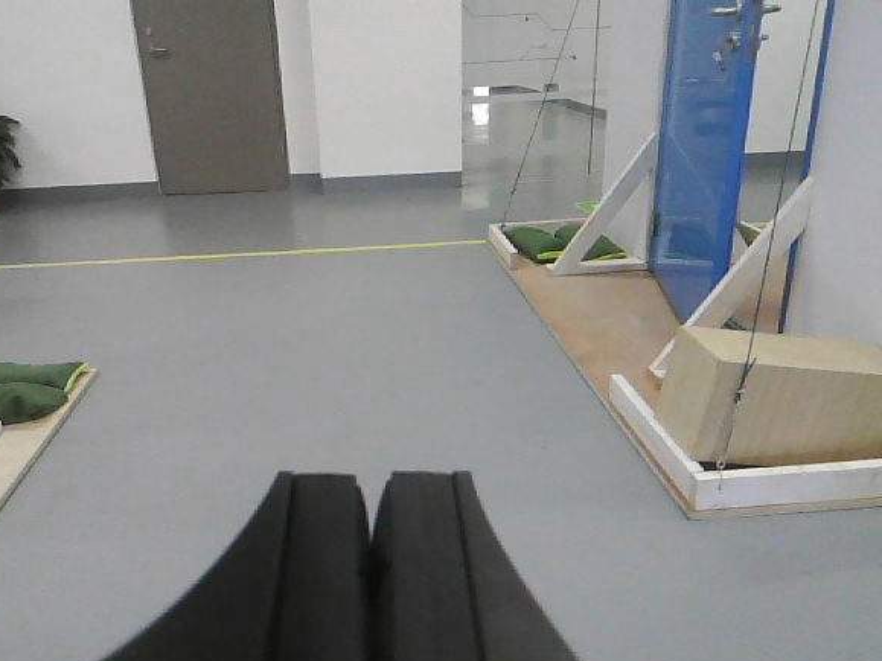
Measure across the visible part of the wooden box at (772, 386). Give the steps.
Actual size: about 28.6 cm
Opposite edges: (765, 465), (777, 336)
Size in pixels = sqrt((777 - 765)^2 + (465 - 336)^2) = 130 px
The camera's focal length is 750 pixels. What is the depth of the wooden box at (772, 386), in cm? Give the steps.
Distance = focal length * actual size / size in pixels = 750 * 28.6 / 130 = 165.0 cm
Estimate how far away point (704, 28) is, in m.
2.296
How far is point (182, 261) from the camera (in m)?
3.672
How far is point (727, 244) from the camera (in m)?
2.114
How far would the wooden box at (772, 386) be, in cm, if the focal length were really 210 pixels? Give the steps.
Distance = focal length * actual size / size in pixels = 210 * 28.6 / 130 = 46.2 cm
